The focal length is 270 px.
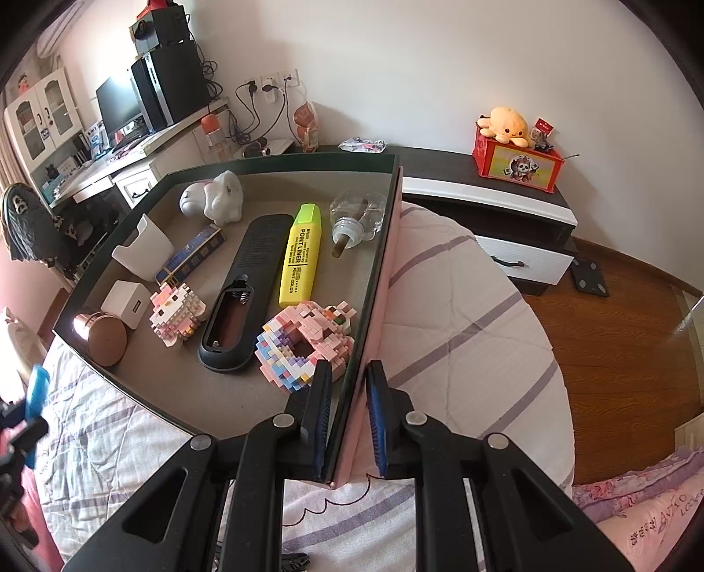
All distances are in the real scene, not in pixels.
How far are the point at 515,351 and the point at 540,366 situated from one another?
0.076 ft

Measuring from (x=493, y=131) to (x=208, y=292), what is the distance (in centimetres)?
98.6

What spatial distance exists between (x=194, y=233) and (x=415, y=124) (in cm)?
103.9

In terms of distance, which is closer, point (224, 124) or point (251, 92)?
point (251, 92)

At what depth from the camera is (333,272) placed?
200 millimetres

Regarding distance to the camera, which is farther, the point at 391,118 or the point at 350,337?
the point at 391,118

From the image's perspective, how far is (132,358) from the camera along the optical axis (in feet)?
0.577

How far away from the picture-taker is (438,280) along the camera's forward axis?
19.1 centimetres

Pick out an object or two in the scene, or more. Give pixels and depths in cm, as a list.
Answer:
- bed [462,299]: 17.9 cm

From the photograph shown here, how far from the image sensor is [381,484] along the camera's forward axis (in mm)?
120

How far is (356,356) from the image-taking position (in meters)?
0.108

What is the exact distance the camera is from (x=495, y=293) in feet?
0.589

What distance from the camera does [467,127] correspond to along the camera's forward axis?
869 millimetres

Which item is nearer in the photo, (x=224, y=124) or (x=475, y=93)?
(x=475, y=93)

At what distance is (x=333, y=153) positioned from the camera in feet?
0.710

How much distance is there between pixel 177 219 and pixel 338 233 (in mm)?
227

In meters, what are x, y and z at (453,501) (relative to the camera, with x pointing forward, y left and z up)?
(0.046, -0.025, -0.046)

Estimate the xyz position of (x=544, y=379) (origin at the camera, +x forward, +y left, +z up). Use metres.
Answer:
(0.139, -0.130, -0.052)
